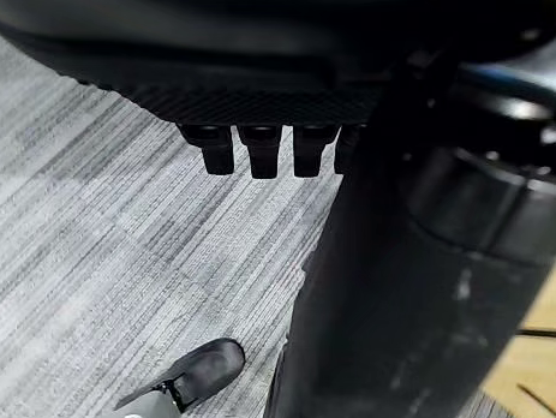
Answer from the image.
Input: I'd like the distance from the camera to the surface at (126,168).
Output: 599 mm.
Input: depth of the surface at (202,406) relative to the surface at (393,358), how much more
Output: 482 mm.
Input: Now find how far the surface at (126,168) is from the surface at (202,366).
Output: 334 mm.
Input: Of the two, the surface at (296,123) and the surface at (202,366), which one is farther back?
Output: The surface at (202,366).
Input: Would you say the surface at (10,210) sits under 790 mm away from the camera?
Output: Yep.
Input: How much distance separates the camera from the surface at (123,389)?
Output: 522 mm.
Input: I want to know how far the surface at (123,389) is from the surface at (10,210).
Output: 316 mm.
